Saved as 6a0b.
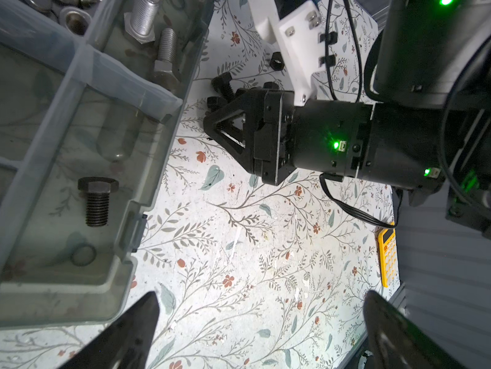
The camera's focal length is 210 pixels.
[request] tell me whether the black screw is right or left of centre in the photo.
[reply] Left.
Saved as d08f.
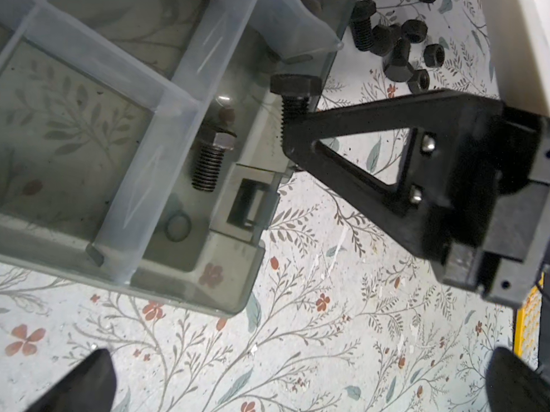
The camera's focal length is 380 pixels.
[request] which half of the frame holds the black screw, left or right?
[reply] Right.
